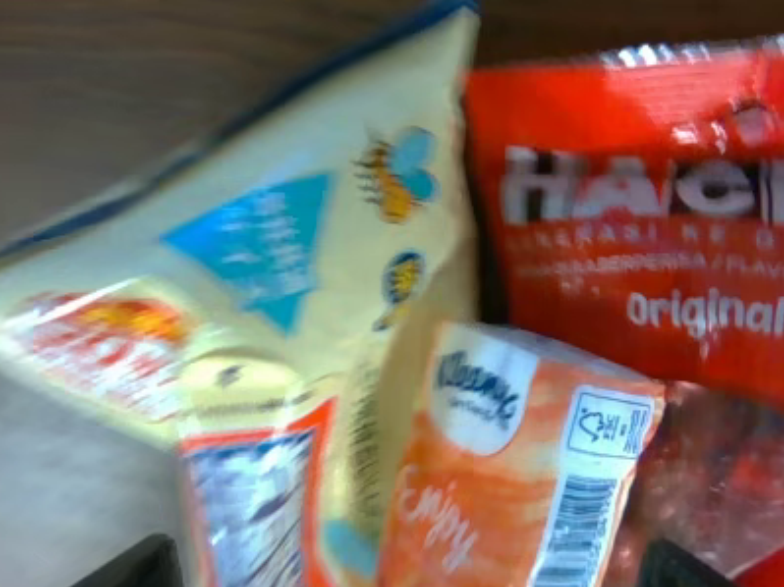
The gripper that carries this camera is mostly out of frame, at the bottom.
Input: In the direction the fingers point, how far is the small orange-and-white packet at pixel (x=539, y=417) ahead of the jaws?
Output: 3.6 cm
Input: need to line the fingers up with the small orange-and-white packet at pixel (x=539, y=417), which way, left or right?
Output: right
